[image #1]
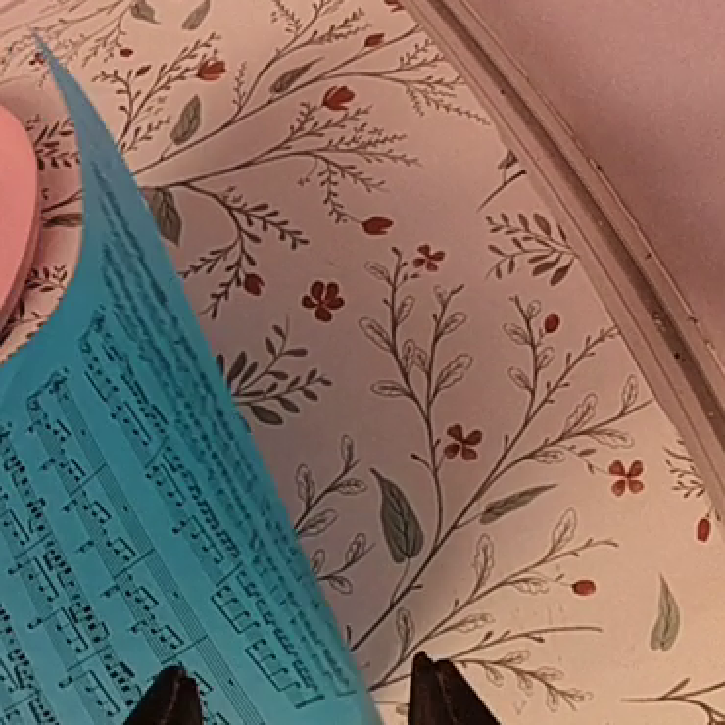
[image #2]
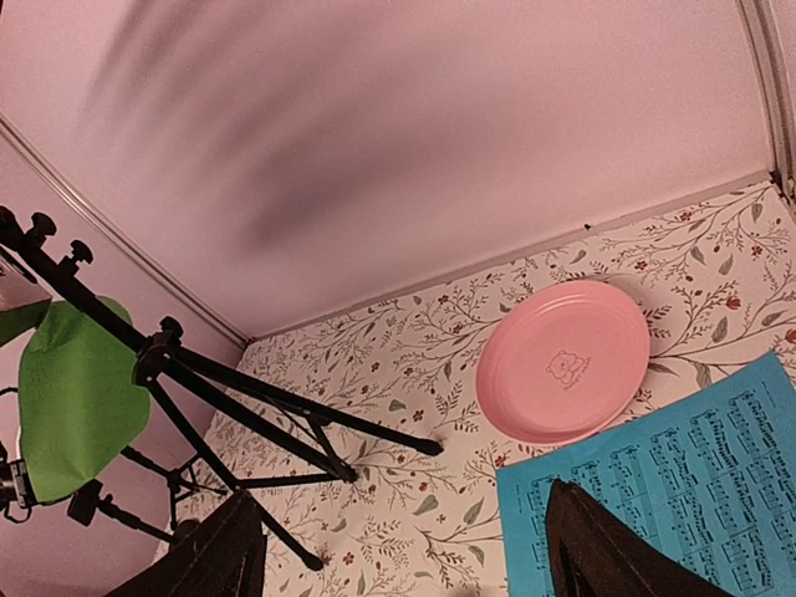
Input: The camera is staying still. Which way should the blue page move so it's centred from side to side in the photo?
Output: Left.
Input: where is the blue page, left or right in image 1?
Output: Left.
